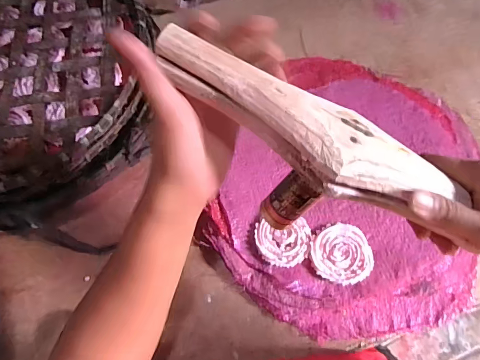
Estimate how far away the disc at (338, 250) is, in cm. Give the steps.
Endpoints: (309, 255), (373, 255)
True size ≈ 8.6 cm
Size in the image = 373 - 309 = 64 px
Focal length ≈ 380 px
Distance = focal length * true size / size in the image = 380 * 8.6 / 64 = 51.1 cm
